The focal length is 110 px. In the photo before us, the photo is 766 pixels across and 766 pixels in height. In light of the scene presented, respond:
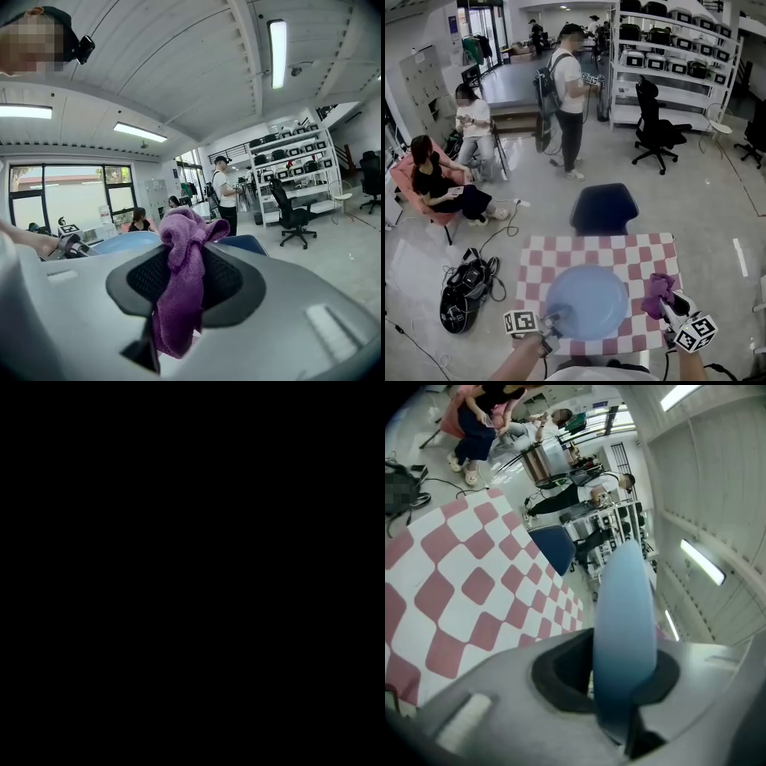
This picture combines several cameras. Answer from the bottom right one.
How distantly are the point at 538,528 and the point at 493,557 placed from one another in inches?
17.22

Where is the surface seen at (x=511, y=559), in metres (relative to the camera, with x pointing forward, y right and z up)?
(0.382, -0.228, 0.055)

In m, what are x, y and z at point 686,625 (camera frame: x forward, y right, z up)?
(2.348, 3.470, -1.653)

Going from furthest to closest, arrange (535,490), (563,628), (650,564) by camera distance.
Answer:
1. (650,564)
2. (535,490)
3. (563,628)

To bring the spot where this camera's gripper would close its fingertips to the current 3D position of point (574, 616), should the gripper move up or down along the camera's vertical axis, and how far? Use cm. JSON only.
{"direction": "down", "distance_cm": 19.8}

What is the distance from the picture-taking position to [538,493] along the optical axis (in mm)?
2039

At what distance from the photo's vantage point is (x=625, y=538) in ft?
9.088

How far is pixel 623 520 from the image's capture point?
2696 mm

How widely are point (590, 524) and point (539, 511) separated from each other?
4.938 ft

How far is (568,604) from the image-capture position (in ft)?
2.133

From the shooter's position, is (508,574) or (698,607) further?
(698,607)

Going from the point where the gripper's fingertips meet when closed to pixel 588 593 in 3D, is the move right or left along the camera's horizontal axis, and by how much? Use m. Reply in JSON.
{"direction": "right", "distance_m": 0.350}

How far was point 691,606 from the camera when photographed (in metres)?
2.053

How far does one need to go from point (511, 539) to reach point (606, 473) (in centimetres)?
145.2

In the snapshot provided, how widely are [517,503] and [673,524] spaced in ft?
11.965

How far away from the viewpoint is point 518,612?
355mm

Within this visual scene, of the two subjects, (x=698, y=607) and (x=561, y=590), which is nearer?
(x=561, y=590)

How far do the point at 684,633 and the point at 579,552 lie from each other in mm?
4361

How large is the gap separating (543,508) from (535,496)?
832mm

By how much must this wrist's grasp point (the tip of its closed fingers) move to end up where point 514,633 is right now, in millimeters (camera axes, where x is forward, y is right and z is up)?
(210, -222, -124)

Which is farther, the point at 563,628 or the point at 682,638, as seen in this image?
the point at 682,638

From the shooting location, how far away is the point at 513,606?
13.58 inches

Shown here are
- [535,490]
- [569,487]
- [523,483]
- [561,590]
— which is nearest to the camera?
[561,590]

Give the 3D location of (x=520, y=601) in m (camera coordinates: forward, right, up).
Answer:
(0.376, -0.189, -0.089)

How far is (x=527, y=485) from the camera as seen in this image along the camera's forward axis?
177.2cm

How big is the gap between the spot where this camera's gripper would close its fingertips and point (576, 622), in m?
0.616

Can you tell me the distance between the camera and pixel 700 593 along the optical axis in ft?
5.629
